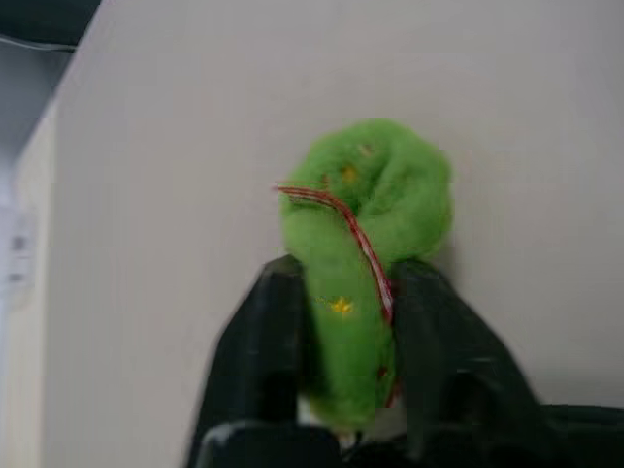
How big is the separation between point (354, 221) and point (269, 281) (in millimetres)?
25

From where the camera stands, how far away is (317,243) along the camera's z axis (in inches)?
3.49

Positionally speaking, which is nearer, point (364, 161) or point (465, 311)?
point (465, 311)

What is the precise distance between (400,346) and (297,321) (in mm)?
24

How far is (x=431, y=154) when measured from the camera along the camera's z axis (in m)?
0.10

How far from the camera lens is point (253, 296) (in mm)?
80

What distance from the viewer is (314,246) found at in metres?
0.09

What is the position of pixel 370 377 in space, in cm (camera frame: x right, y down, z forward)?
(1.2, 2.9, 8.0)

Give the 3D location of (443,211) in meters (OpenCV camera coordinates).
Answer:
(0.031, -0.005, 0.093)

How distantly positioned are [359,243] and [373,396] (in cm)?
3.2

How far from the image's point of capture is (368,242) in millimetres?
90

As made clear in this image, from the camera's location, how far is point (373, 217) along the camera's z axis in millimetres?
94

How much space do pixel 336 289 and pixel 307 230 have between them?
0.02 m

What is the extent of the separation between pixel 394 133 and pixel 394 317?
0.04 meters

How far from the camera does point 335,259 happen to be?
0.279 ft

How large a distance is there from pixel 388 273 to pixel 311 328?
0.072 feet

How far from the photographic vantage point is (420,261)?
9.3 centimetres

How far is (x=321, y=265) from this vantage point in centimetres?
8.5

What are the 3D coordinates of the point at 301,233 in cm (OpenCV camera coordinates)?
(-0.2, 0.0, 9.2)
